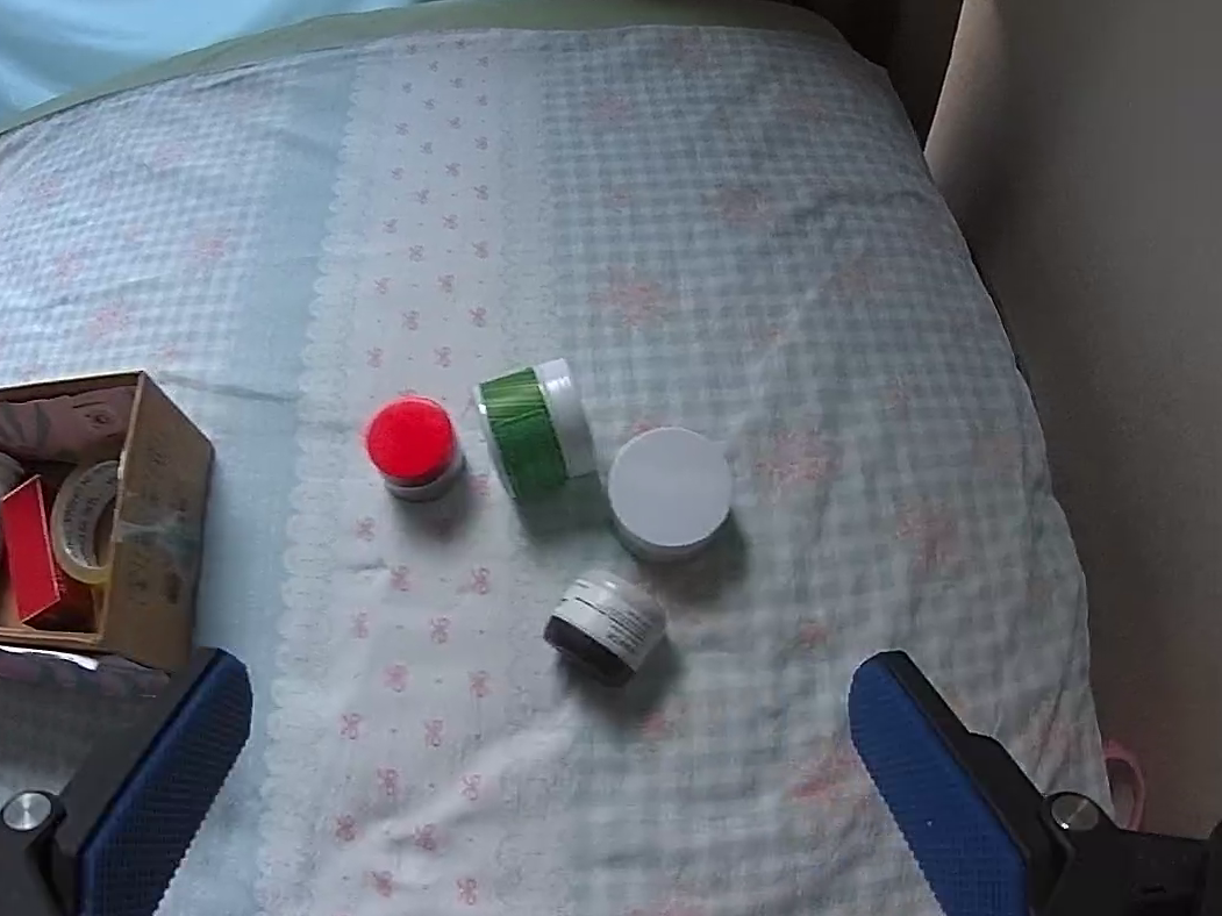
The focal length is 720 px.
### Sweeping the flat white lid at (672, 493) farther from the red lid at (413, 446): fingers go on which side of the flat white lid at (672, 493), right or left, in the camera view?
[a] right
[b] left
b

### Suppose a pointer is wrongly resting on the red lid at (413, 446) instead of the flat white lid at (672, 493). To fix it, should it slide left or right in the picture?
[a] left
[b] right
b

